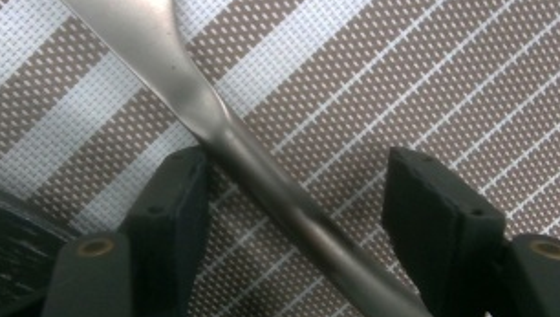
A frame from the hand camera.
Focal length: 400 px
The depth at the striped placemat at (421, 44) is 10.6 cm.
In terms of distance to the camera, between the point at (487, 281) and the knife at (240, 154) the larger belongs to the knife at (240, 154).
The point at (513, 218) sits 12.6 cm from the camera.
For the point at (485, 189) versus the point at (152, 32), closer to the camera is the point at (152, 32).
From where the picture was taken, the point at (366, 294) is about 11.9 cm away.
The estimated distance from the point at (513, 218) to the point at (152, 32) is 11.8 cm.
The distance between the camera and the point at (434, 123) comes out to 11.3 cm.
